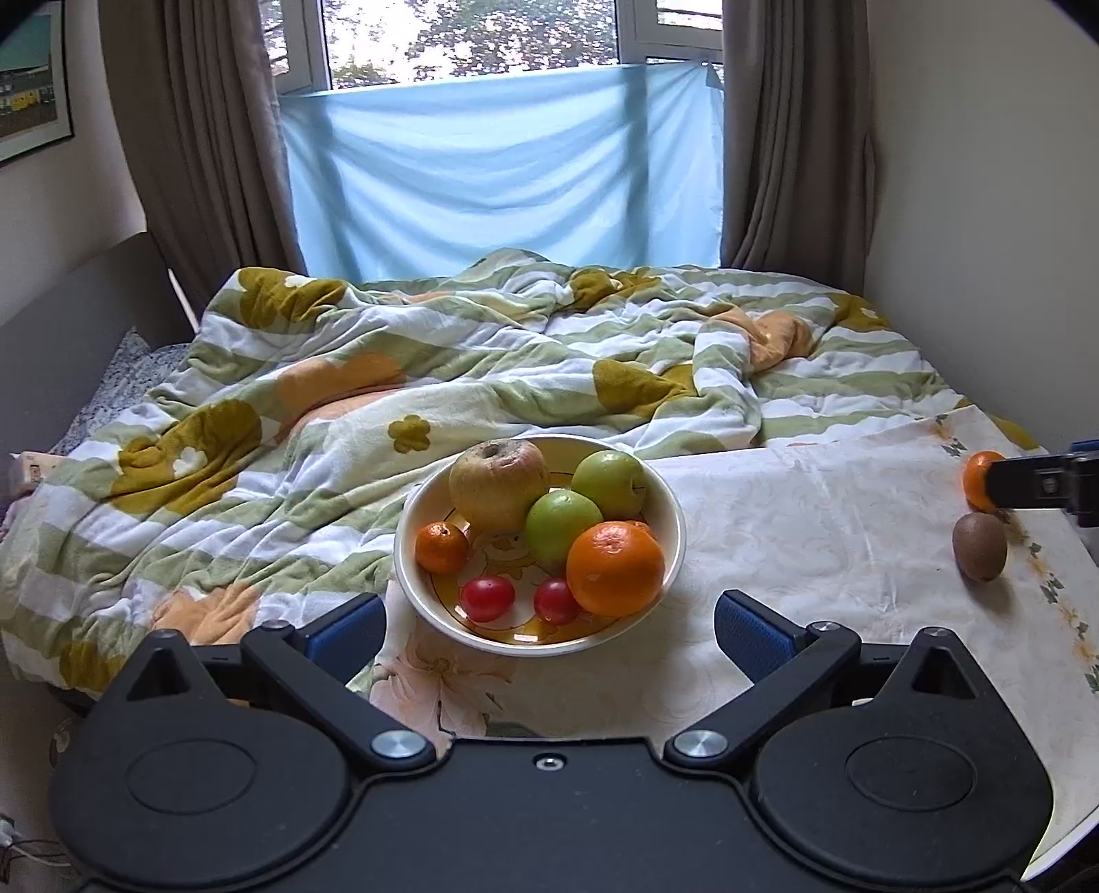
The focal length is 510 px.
Which direction, right or left, would a robot push the large orange at column 616, row 565 to get it to the kiwi?
Answer:
right
Is the width of the large orange at column 616, row 565 too great for fingers that open to 1 inch?
Answer:
Yes
